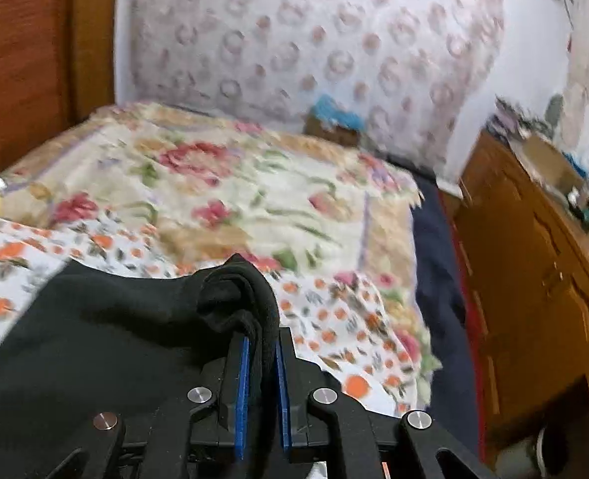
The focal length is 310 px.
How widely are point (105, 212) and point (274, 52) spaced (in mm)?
1407

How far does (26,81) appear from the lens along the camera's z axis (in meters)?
0.667

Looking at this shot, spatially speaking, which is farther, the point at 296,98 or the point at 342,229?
the point at 296,98

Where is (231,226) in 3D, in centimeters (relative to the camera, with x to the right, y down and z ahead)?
(-13.8, -2.8, 67.8)

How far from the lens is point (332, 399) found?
0.230 ft

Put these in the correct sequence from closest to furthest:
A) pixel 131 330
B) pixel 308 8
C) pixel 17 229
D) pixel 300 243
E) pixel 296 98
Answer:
pixel 131 330 → pixel 17 229 → pixel 300 243 → pixel 308 8 → pixel 296 98

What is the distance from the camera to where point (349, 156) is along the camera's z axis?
1134 millimetres

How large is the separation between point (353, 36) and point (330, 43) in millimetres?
137

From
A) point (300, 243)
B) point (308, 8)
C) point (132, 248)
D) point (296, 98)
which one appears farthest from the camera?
point (296, 98)

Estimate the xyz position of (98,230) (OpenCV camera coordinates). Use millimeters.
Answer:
(-399, -26, 554)

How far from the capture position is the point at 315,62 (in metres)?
1.556

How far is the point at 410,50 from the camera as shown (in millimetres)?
1401

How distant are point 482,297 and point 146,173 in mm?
1457

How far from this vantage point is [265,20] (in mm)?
1431

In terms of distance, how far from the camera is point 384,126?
1675 mm

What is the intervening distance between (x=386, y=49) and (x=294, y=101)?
0.622m

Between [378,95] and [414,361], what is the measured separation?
149.4 cm

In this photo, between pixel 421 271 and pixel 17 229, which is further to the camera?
pixel 421 271

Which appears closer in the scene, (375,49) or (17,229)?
(17,229)

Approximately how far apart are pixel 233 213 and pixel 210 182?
0.149m

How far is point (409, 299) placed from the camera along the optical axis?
2.194 feet

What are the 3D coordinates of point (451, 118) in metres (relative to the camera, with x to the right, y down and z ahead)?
(0.917, -0.704, 1.555)

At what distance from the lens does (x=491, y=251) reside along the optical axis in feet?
4.293
